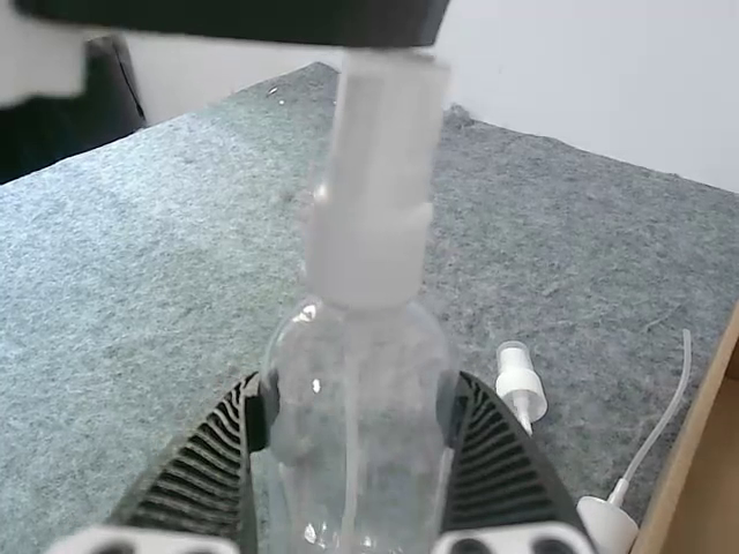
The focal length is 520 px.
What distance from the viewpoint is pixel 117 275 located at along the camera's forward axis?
1.363 ft

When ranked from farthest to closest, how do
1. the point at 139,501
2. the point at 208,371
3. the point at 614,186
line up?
1. the point at 614,186
2. the point at 208,371
3. the point at 139,501

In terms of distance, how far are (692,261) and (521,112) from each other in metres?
0.234

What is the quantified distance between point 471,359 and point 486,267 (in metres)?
0.094

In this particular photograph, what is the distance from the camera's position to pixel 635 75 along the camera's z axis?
17.53 inches

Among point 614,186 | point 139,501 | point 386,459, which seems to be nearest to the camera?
point 139,501

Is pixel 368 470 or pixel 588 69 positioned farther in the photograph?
pixel 588 69

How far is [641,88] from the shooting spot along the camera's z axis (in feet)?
1.466

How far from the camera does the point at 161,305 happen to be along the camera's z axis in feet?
1.251

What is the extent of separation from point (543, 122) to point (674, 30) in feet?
0.455

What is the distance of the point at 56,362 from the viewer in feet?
1.151

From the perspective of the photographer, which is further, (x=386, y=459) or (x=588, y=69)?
(x=588, y=69)

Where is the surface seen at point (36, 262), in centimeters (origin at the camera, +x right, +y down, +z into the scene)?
(-27.9, -1.0, 44.6)

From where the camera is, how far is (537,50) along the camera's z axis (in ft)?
1.611

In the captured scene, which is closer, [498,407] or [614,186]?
[498,407]

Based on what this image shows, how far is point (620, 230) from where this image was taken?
413 mm

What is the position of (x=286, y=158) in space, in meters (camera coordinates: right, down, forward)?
(-0.079, -0.116, 0.525)

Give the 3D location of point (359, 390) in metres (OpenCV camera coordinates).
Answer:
(-0.001, 0.024, 0.109)

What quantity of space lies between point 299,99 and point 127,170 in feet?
0.701

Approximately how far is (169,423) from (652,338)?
0.298 meters

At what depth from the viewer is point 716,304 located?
1.140ft

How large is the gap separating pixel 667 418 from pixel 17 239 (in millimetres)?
527

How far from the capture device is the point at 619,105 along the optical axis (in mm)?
467
